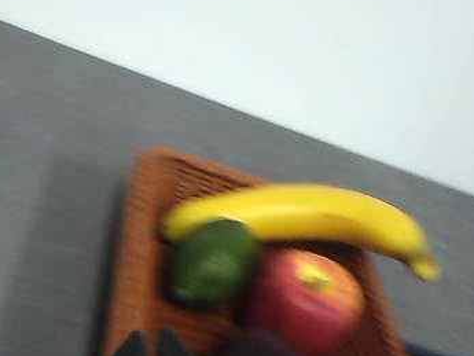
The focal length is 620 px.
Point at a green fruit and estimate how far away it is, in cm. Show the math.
Position in the image: (213, 260)
Edge pixels: (185, 238), (238, 290)
Apparent size = √((238 − 185)² + (290 − 238)²) = 74 px
True size ≈ 5.0 cm
Distance = focal length × true size / apparent size = 620 × 5.0 / 74 = 41.9 cm
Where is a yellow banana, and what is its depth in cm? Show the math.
Position in the image: (274, 210)
Edge pixels: (183, 203), (425, 239)
Apparent size = √((425 − 183)² + (239 − 203)²) = 245 px
True size ≈ 17.7 cm
Distance = focal length × true size / apparent size = 620 × 17.7 / 245 = 44.8 cm
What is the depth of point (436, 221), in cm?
74.1
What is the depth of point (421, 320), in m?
0.559
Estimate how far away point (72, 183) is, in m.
0.523
